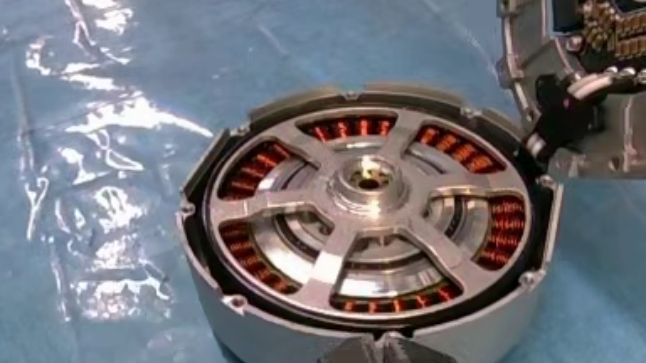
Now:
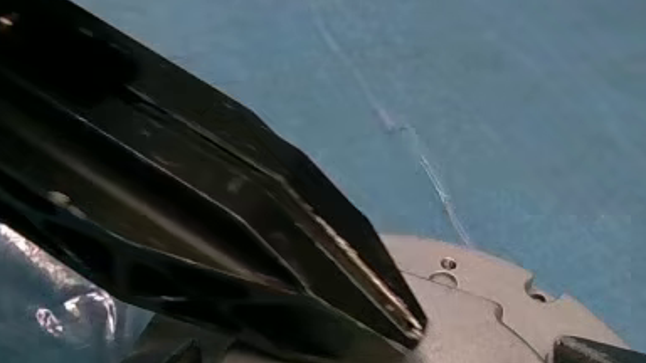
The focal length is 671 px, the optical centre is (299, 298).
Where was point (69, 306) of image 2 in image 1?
hidden
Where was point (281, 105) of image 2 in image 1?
[353, 13]
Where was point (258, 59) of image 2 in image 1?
out of view
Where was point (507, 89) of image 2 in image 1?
out of view
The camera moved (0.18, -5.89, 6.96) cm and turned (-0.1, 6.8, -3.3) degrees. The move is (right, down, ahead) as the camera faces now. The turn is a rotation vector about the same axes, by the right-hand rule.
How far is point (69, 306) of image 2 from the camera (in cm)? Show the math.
Match in image 1: hidden, so can't triangulate
Estimated depth ≈ 15.8 cm
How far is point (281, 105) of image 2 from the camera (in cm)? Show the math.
Match in image 1: (353, 13)
Lens distortion: small
Corrected for the turn = (353, 13) rotated by (0.1, -6.8, 3.3) degrees = (290, 14)
Disparity in y = 14 - 105 = -91 px
Pixels from centre = 14 - 298 = -284 px
Depth = (focal length · move down - pixels from centre · move ahead) / disparity = (671 · (-5.89) - (-284) · 6.96) / (-91) = (-3952.19 - (-1976.64)) / (-91) = -1975.55 / (-91) = 21.7 cm
